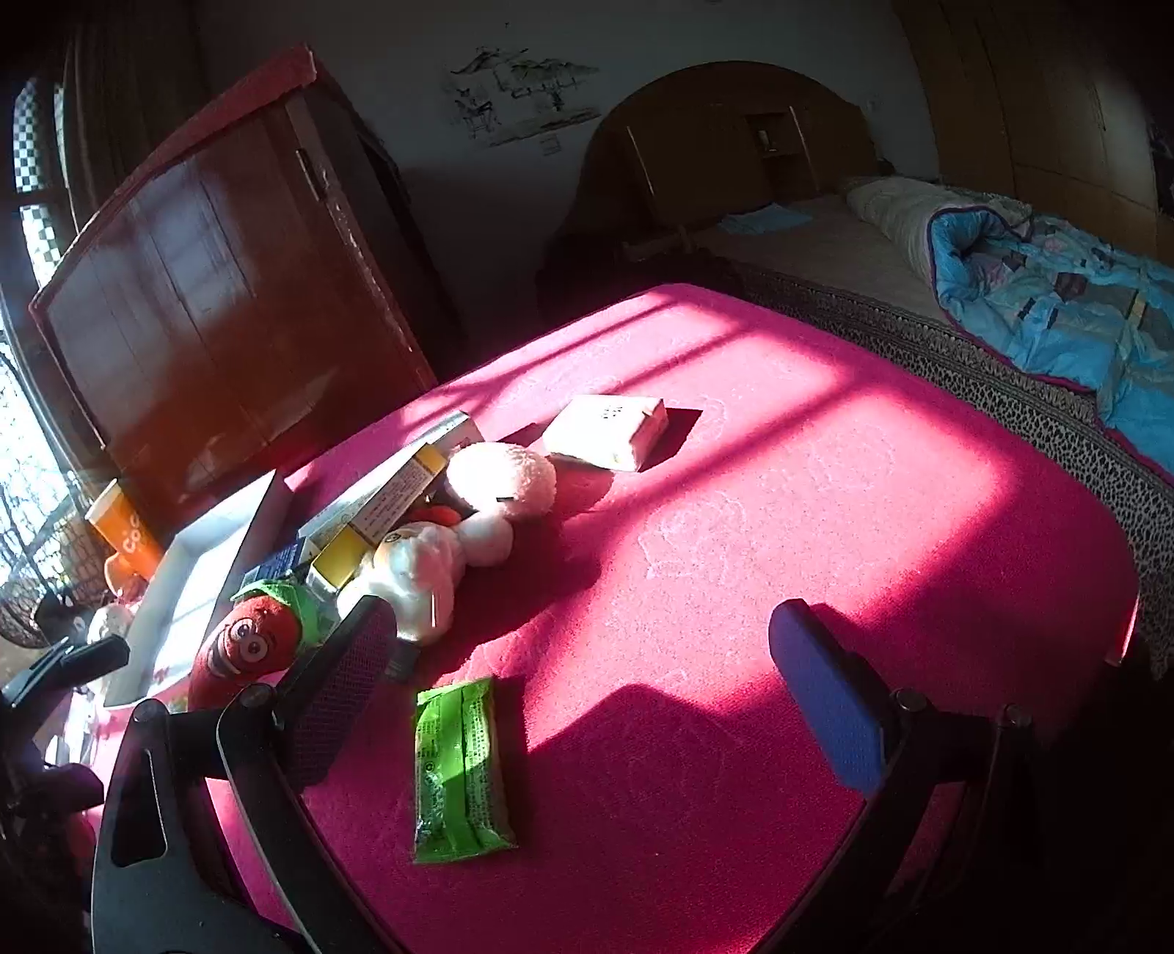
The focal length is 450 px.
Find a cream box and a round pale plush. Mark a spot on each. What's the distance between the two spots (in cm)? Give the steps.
Cream box: at (610, 430), depth ≈ 28.7 cm
Round pale plush: at (503, 478), depth ≈ 26.4 cm
Gap in the image plane ≈ 7.1 cm
Depth gap = 28.7 - 26.4 = 2.3 cm
Straight-line distance = √(gap in the image plane² + depth gap²) = √(7.1² + 2.3²) = 7.5 cm
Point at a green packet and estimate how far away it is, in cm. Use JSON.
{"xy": [459, 771], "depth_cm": 15.9}
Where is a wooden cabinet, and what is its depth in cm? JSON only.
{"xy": [220, 309], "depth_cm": 40.4}
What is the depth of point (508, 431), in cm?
39.1
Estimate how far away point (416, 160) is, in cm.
133.4
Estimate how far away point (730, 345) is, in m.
0.37
